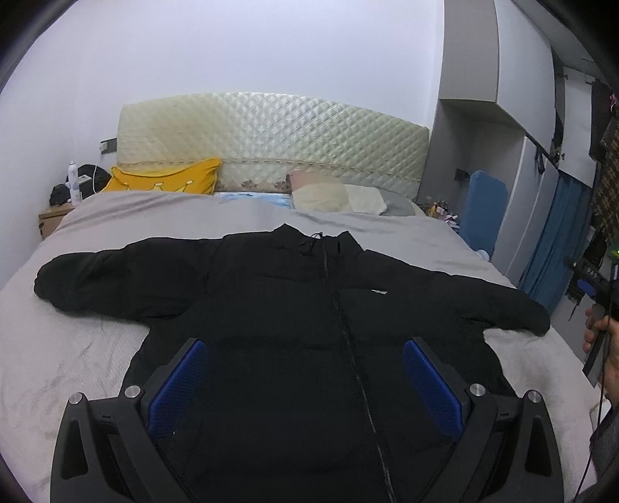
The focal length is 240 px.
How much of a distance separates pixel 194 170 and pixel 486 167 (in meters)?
1.664

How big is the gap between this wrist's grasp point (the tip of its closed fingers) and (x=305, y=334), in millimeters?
195

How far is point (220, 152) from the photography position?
100.7cm

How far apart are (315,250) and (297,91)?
97.5cm

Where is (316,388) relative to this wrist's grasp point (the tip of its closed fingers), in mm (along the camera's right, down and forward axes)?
(12, 97, 112)

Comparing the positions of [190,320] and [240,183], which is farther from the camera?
[240,183]

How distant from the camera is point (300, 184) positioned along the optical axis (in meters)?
1.027

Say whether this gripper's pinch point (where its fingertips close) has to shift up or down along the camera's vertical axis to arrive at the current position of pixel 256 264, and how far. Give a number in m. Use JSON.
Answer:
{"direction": "up", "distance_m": 0.046}

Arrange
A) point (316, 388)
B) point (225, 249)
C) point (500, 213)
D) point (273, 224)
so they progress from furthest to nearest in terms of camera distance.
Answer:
1. point (500, 213)
2. point (273, 224)
3. point (225, 249)
4. point (316, 388)

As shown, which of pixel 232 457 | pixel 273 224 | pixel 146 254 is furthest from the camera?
pixel 273 224

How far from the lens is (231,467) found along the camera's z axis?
153 mm

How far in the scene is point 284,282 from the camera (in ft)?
1.372

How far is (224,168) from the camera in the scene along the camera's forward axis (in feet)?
3.450

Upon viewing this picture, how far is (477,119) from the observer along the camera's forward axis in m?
1.010

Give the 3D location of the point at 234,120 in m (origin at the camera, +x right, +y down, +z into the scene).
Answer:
(-0.345, -0.727, 0.942)

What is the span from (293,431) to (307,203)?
84.3 cm

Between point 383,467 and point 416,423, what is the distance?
0.066m

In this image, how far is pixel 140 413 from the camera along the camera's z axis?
0.055 metres

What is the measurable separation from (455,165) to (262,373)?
164.1 cm

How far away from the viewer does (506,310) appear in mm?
410

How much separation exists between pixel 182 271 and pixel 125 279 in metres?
0.112

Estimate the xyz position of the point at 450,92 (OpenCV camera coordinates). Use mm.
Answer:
(824, -1017, 876)

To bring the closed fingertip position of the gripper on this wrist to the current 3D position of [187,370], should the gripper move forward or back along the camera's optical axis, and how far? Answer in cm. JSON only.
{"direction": "back", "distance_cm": 4.3}

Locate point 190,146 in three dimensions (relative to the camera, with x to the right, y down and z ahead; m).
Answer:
(-0.570, -0.616, 0.955)

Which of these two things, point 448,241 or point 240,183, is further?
point 240,183

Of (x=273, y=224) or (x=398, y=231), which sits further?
(x=398, y=231)

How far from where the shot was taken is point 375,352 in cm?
30.1
